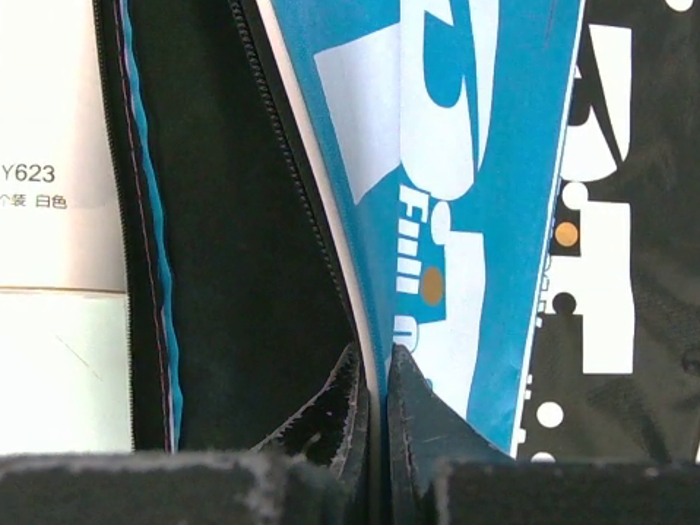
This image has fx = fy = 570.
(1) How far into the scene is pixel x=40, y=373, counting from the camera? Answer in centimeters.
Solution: 27.8 cm.
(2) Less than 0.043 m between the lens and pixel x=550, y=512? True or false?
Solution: True.
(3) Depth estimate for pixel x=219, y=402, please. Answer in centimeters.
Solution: 24.0 cm.
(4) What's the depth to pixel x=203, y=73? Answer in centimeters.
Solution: 24.2 cm.
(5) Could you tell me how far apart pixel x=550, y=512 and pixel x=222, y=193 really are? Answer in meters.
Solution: 0.224 m.
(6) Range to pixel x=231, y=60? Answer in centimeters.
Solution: 24.2 cm.
